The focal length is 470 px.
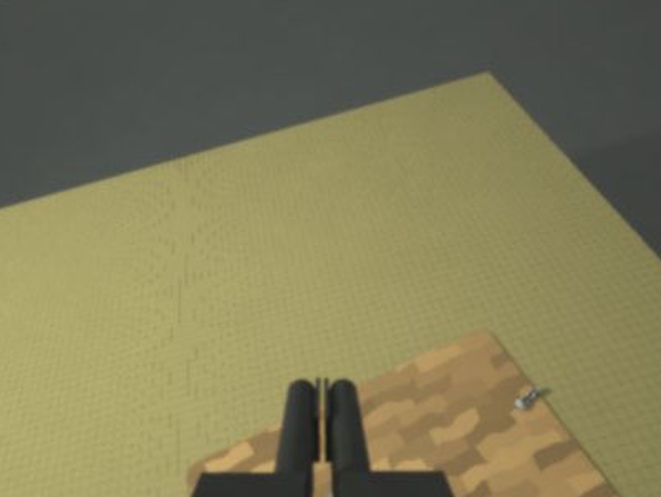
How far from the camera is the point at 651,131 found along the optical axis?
1.444 m

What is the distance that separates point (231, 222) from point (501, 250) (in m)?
0.318

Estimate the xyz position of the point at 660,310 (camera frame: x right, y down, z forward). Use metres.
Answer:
(0.289, 0.055, 0.408)

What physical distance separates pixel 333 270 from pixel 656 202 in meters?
1.161

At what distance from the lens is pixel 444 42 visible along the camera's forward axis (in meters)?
2.025

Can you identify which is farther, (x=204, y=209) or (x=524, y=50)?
(x=524, y=50)

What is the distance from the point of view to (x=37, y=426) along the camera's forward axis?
0.439 m

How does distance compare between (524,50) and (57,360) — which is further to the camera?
(524,50)

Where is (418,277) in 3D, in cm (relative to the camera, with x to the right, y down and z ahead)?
(9.0, 3.0, 47.8)

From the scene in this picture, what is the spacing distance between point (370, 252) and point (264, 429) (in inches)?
8.50

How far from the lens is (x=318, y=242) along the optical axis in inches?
21.05

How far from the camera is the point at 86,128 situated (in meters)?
2.090

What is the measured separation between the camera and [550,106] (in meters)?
1.611

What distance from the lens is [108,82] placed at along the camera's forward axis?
2363mm

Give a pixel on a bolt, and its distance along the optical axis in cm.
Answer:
[525, 400], 36.7 cm

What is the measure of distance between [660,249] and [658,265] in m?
0.886

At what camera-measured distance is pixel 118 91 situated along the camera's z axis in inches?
89.40

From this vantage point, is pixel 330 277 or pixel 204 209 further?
pixel 204 209
